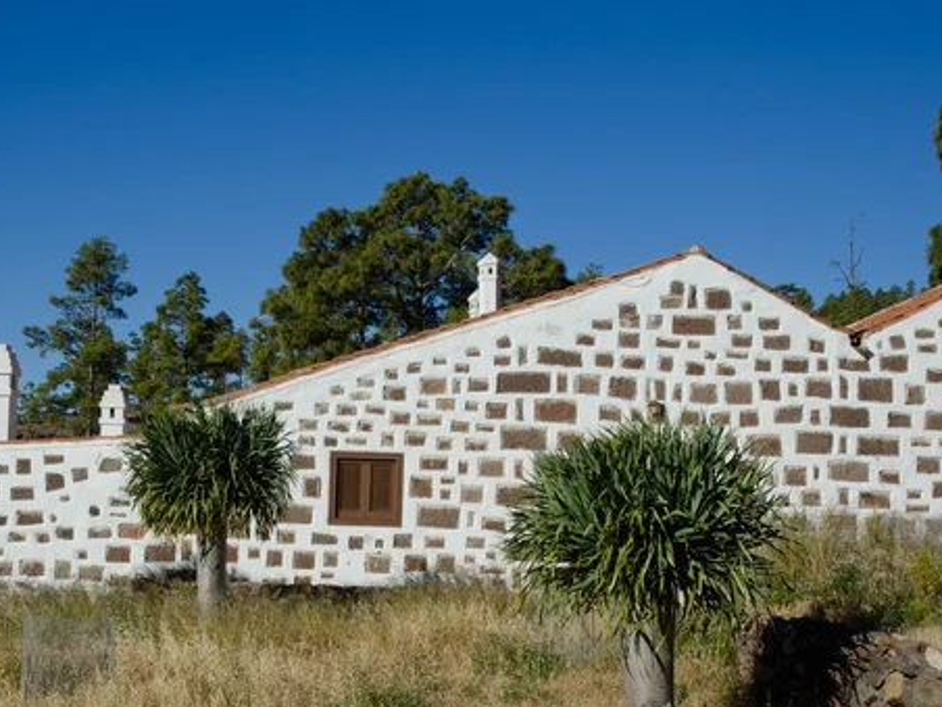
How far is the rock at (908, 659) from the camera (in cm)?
828.1
